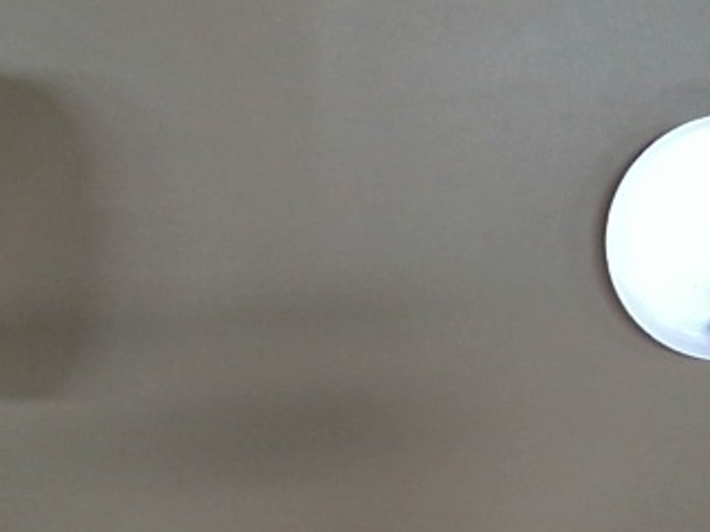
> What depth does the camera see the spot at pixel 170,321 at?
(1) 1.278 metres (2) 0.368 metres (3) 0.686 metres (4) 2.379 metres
3
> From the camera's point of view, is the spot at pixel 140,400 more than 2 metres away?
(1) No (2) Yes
1
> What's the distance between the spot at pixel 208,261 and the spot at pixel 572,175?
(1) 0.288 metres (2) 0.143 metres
1
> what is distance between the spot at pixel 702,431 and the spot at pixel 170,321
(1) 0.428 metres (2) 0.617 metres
1
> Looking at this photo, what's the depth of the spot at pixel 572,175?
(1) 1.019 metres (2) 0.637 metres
2
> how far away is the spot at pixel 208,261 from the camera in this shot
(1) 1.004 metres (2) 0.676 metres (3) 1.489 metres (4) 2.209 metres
2
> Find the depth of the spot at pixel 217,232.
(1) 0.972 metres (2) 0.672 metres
2
